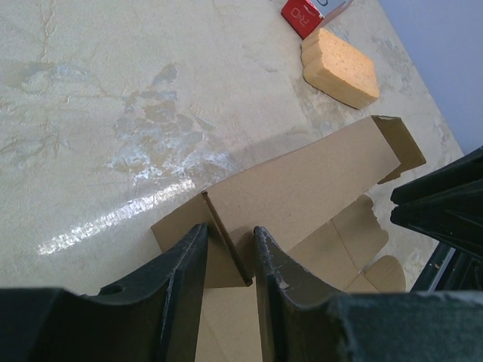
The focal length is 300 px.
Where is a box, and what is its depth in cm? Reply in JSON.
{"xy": [292, 192], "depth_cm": 17.1}
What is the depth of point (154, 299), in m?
0.063
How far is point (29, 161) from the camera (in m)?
0.184
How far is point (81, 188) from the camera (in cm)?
19.6
